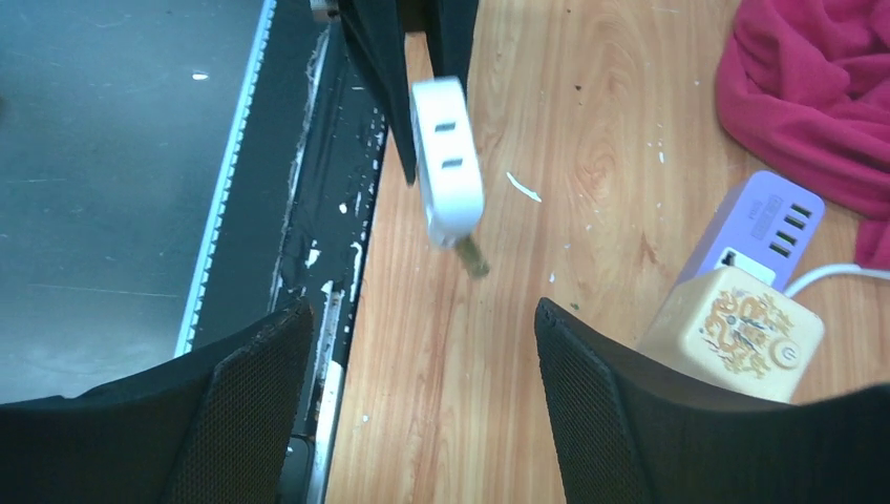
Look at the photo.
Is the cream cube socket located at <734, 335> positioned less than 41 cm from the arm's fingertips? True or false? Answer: true
